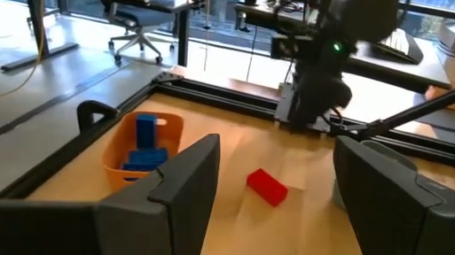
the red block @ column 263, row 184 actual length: 0.067 metres
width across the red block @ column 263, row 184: 0.036 metres
